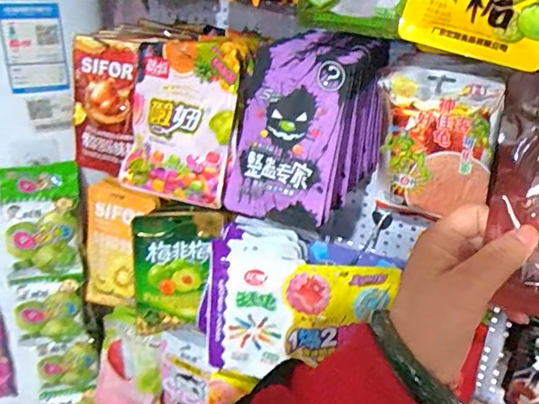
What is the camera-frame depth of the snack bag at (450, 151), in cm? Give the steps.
Edges: (434, 68), (434, 220)
True size across the line of sight ≈ 13.8 cm
Size in the image = 220 - 68 = 152 px
Focal length ≈ 490 px
Distance from the camera = focal length * true size / size in the image = 490 * 13.8 / 152 = 44.5 cm
